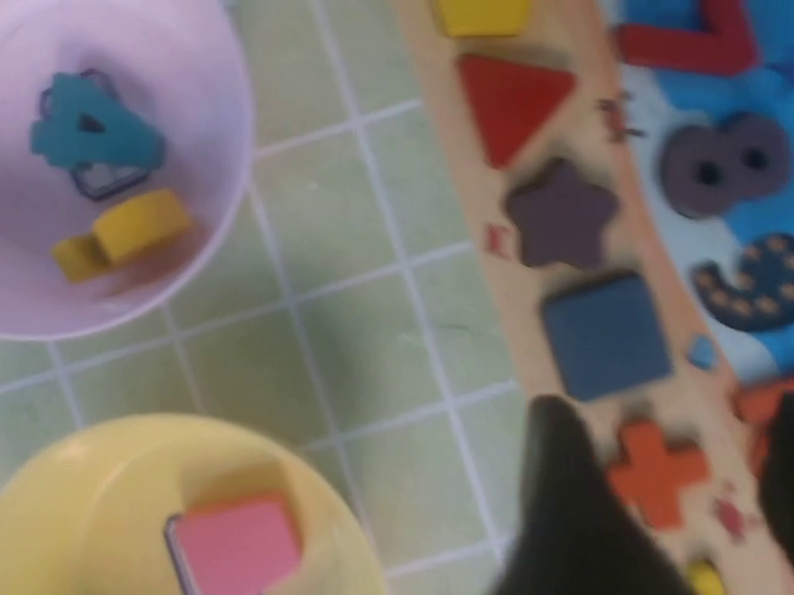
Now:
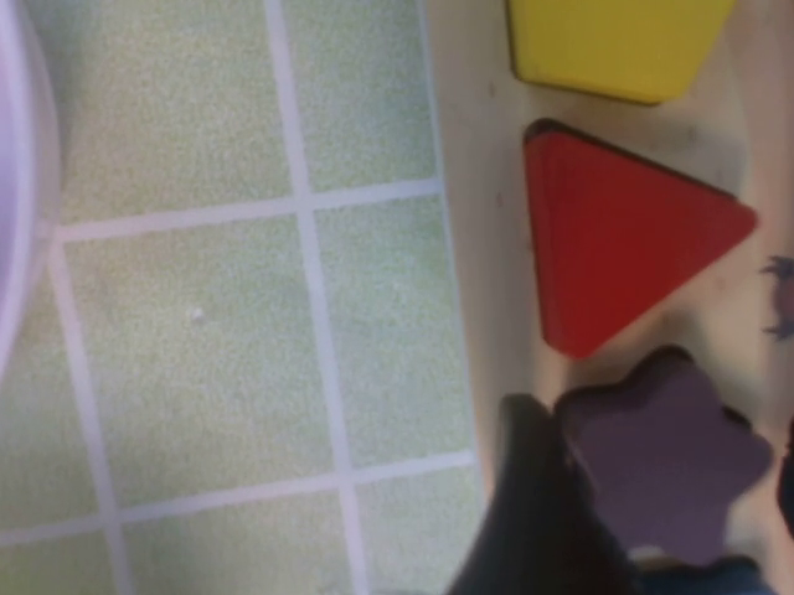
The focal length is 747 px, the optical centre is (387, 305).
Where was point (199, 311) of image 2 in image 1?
[316, 186]
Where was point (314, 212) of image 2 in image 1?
[363, 127]
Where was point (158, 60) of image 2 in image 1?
[278, 68]
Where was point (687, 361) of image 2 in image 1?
[564, 161]
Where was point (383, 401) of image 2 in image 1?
[415, 217]
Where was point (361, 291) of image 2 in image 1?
[394, 162]
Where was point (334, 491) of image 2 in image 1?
[400, 272]
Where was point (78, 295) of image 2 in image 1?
[258, 188]
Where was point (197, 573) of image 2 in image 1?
[337, 324]
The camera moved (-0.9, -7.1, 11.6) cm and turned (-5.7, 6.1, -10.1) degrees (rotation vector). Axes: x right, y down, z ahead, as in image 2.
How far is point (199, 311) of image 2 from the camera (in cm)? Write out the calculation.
In image 1: (316, 186)
Lens distortion: small
With the camera's turn undone = (316, 186) rotated by (5.7, -6.1, 10.1) degrees = (262, 88)
Shift in y = 88 - 311 = -223 px
Pixels from centre = 88 - 305 = -217 px
Depth = (focal length * move down - pixels from centre * move ahead) / shift = (747 * (-7.1) - (-217) * 11.6) / (-223) = (-5303.7 - (-2517.2)) / (-223) = -2786.5 / (-223) = 12.5 cm
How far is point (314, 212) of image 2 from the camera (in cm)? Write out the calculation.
In image 1: (363, 127)
Lens distortion: small
With the camera's turn undone = (363, 127) rotated by (5.7, -6.1, 10.1) degrees = (321, 36)
Shift in y = 36 - 212 = -176 px
Pixels from centre = 36 - 305 = -269 px
Depth = (focal length * move down - pixels from centre * move ahead) / shift = (747 * (-7.1) - (-269) * 11.6) / (-176) = (-5303.7 - (-3120.4)) / (-176) = -2183.3 / (-176) = 12.4 cm
